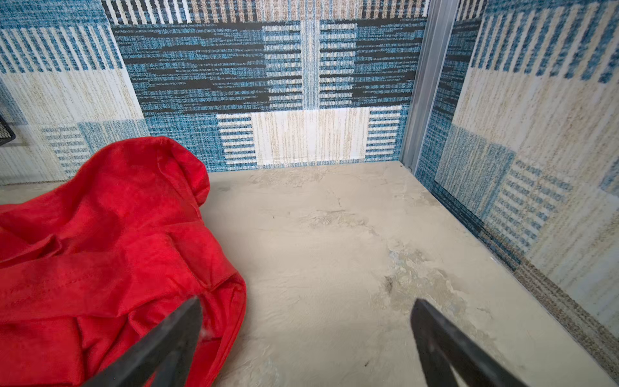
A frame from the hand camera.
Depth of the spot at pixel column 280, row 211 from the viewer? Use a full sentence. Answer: From where the picture was taken, the spot at pixel column 280, row 211 is about 35.2 centimeters away.
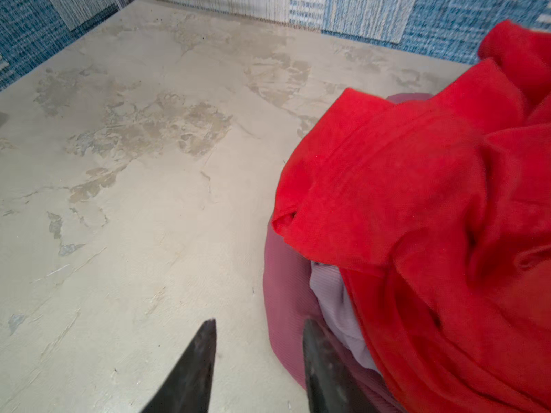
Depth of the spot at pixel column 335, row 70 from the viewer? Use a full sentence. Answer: From where the picture was taken, the spot at pixel column 335, row 70 is about 35.2 centimeters away.
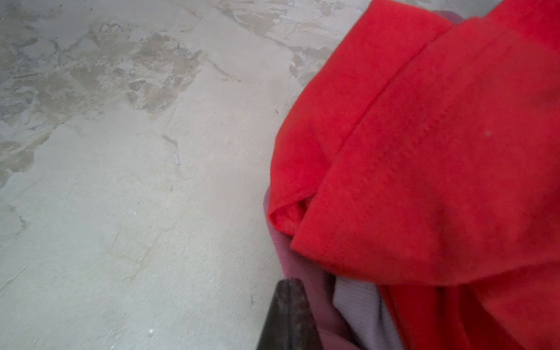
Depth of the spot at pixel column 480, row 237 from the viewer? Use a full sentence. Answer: From where the picture was taken, the spot at pixel column 480, row 237 is about 7.3 centimeters away.
